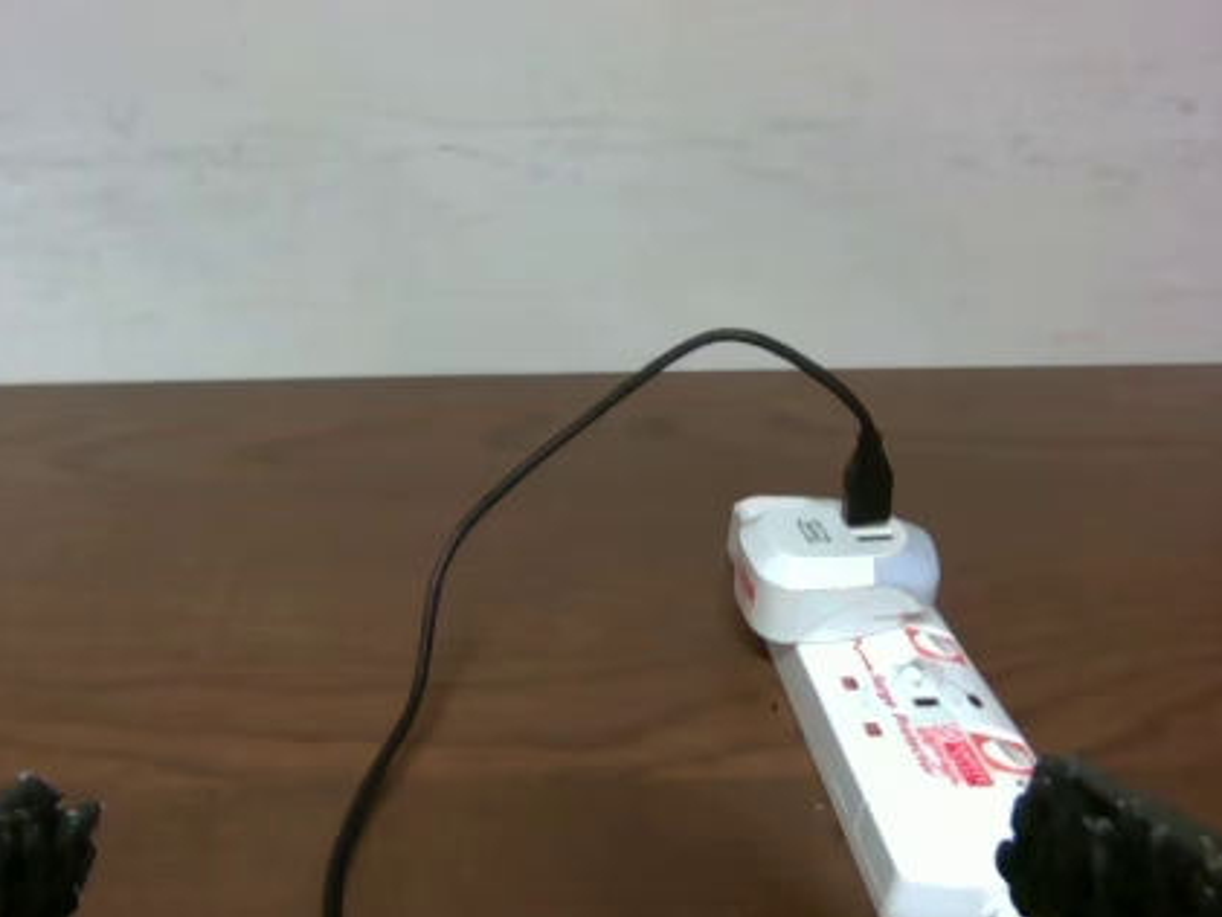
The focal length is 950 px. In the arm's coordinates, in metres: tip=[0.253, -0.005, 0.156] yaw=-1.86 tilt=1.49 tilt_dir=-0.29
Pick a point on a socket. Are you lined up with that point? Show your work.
Socket: pixel (904, 738)
Going straight down, the gripper lands: below the image
Error right in the image ~ 0.121 m
Error up in the image ~ 0.165 m
Image right, in the arm's axes = (cos(yaw), sin(yaw)) = (cos(-1.86), sin(-1.86)) = (-0.285, -0.958)
Image up, in the arm's axes = (-sin(yaw), cos(yaw)) = (0.958, -0.285)
Move = error right * image right + error up * image up = 0.121 * (-0.285, -0.958) + 0.165 * (0.958, -0.285) = (0.124, -0.163) m
Goal = tip + move = (0.253, -0.005) + (0.124, -0.163) = (0.377, -0.168) m
Distance to move = sqrt(0.124**2 + (-0.163)**2) = 0.205 m
Lined up (within 0.02 m)? 0.205 >= 0.02, so no
